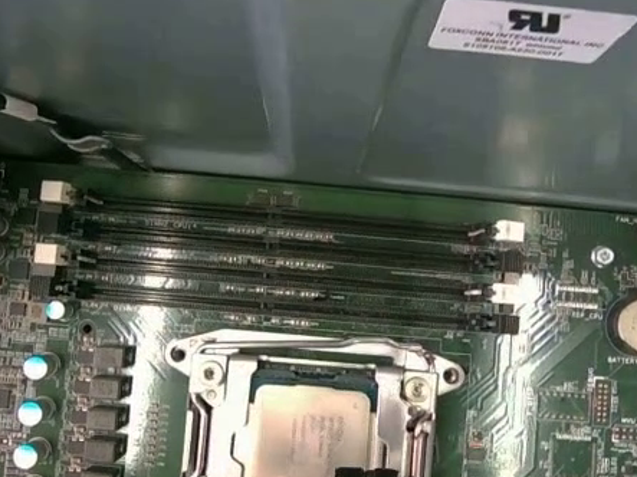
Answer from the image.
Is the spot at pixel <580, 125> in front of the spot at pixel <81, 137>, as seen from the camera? yes
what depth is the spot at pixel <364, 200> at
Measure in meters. Roughly 0.201 m.
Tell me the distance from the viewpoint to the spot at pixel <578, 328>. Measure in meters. I'd say 0.198 m.
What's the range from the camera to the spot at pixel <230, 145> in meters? About 0.184 m from the camera.
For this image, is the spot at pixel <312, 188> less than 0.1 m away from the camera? no
